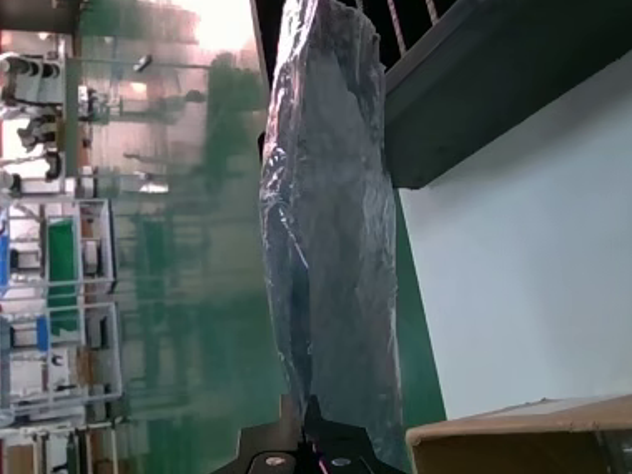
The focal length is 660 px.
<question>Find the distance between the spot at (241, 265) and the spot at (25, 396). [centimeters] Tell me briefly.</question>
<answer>Measured point to point, the spot at (241, 265) and the spot at (25, 396) are 358.4 centimeters apart.</answer>
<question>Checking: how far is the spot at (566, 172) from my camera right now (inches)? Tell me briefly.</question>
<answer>The spot at (566, 172) sits 19.1 inches from the camera.</answer>
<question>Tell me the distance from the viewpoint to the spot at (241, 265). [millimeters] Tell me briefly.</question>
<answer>The camera sees the spot at (241, 265) at a depth of 3399 millimeters.</answer>
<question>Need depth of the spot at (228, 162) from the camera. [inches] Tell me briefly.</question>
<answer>The spot at (228, 162) lies at roughly 138.2 inches from the camera.</answer>
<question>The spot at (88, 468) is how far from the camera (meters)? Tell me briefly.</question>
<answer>The estimated depth of the spot at (88, 468) from the camera is 5.614 meters.</answer>
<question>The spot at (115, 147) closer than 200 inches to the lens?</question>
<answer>No</answer>
